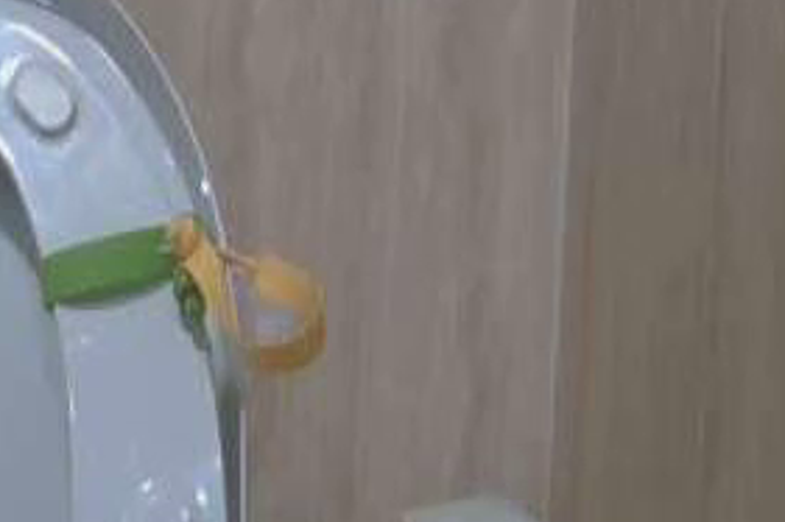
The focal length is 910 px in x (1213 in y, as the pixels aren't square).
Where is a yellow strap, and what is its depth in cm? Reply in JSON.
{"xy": [291, 288], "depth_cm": 48.6}
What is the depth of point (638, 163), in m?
0.70
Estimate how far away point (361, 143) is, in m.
0.83
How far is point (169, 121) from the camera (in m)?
0.54
